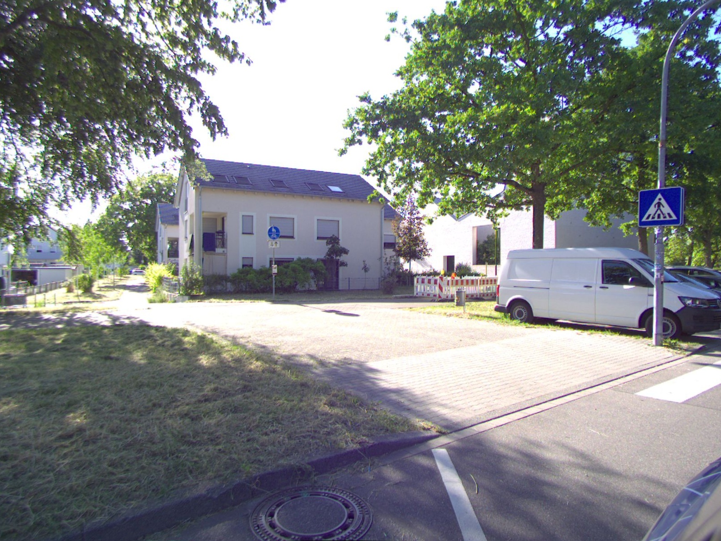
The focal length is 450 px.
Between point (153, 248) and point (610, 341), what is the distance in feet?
240

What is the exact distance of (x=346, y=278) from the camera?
34.6 meters

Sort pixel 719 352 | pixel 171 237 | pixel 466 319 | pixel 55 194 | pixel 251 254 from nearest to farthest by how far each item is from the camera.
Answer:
pixel 719 352 < pixel 466 319 < pixel 55 194 < pixel 251 254 < pixel 171 237

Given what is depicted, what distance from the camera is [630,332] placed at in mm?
10433

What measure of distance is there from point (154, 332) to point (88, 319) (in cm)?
435

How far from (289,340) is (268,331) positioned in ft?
4.25

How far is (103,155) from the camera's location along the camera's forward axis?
1476 centimetres

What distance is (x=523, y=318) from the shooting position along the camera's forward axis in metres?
12.9

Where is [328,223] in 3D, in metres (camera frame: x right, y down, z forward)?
(-2.48, -3.45, 33.99)

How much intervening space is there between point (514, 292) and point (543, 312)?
98 cm

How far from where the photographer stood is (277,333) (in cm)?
1000

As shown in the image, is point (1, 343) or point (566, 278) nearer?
point (1, 343)

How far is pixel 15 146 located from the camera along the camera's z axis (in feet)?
55.1

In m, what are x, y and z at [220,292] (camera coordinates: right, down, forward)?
(-8.77, 1.34, 27.65)

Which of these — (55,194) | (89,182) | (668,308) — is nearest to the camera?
(668,308)

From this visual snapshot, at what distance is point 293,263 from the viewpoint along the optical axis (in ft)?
96.1

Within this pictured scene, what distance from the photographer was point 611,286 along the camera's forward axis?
36.5 ft

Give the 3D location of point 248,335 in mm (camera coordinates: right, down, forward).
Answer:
(-2419, 1350, 9548)

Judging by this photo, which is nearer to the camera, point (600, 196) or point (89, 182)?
point (89, 182)

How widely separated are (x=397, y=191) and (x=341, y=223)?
14.2 metres

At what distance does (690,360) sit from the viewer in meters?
7.92

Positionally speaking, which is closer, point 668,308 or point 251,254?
point 668,308

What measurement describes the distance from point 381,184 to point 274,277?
11458 millimetres
